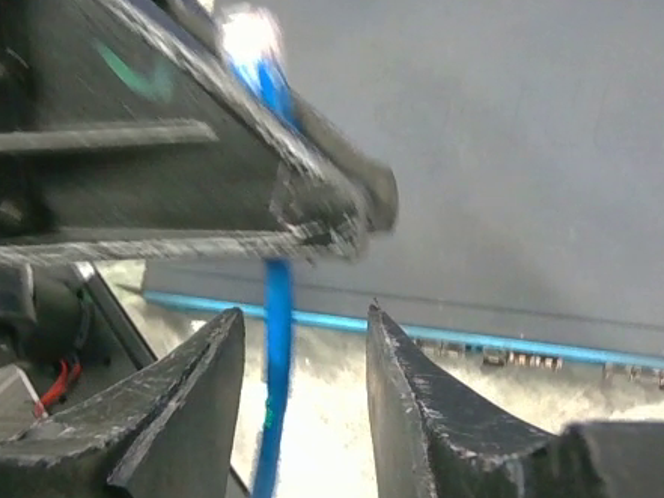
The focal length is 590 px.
Question: Pixel (318, 273) and pixel (277, 112): which one is nearer to the camera?
Answer: Of pixel (277, 112) and pixel (318, 273), the one nearer the lens is pixel (277, 112).

Question: How far back is pixel (420, 149) relative to pixel (223, 110), as seen by the camera? A rough figure will do.
Answer: With pixel (223, 110) set to zero depth, pixel (420, 149) sits at 26 cm.

Question: Can you tell how far pixel (360, 370) is from the camera? A rough figure will do.
Answer: Pixel (360, 370) sits 38 cm from the camera.

Question: More than 20 cm between the camera and pixel (551, 333)?
Answer: yep

Question: What's the depth to pixel (219, 95)? A rough figure will do.
Answer: Pixel (219, 95) lies at roughly 11 cm from the camera.

